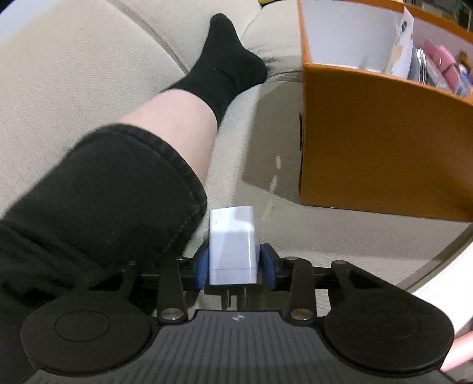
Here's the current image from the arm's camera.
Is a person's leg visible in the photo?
Yes, part of a person's leg is visible on the left.
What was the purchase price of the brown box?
The photo cannot show that.
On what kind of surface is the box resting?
The box is resting on a plain, pale surface.
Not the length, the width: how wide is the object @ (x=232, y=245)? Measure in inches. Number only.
1.2
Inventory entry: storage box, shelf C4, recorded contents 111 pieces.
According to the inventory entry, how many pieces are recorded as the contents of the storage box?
111 pieces.
